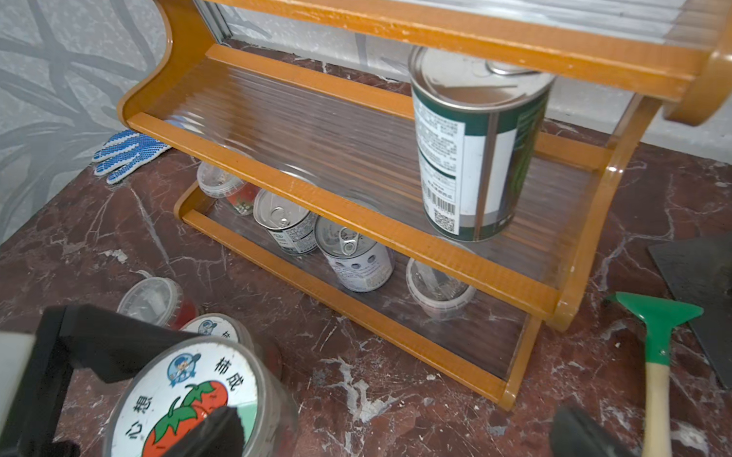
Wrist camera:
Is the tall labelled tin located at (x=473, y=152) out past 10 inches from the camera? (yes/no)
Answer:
No.
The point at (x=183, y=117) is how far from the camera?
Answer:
Estimated at 15.5 inches.
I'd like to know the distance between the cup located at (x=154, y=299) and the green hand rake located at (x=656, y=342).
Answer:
My estimate is 20.7 inches.
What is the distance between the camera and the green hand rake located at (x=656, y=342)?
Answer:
Around 11.1 inches.
